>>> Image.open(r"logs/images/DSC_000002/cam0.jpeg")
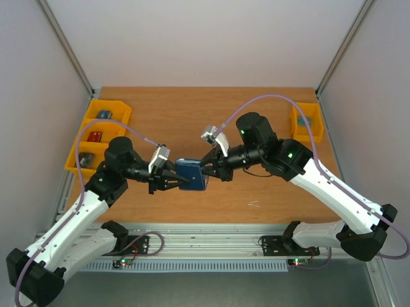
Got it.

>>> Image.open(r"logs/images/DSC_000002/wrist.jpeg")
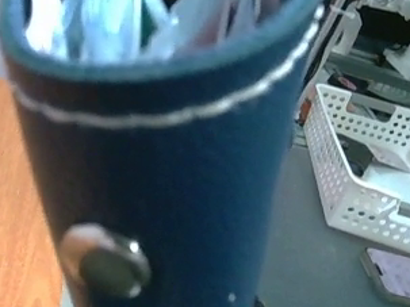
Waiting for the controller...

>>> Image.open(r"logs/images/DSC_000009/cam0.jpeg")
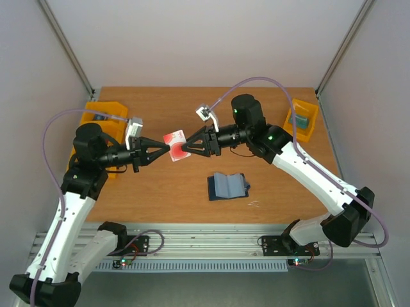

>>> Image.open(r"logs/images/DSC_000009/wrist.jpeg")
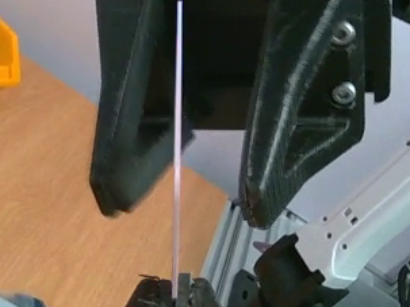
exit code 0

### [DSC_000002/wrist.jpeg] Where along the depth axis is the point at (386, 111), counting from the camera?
About 94.1 cm from the camera.

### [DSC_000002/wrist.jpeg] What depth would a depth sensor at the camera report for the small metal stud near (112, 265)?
Roughly 4.5 cm from the viewpoint.

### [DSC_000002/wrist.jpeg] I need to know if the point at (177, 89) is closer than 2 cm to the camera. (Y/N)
N.

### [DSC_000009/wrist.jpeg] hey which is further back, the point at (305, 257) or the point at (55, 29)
The farther one is the point at (55, 29).

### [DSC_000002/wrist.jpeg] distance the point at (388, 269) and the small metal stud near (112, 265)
Close to 67.6 cm.

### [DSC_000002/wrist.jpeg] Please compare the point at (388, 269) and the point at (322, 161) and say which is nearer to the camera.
The closer one is the point at (388, 269).

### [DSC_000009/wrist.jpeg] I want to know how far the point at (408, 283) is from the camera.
I'd estimate 88.8 cm.

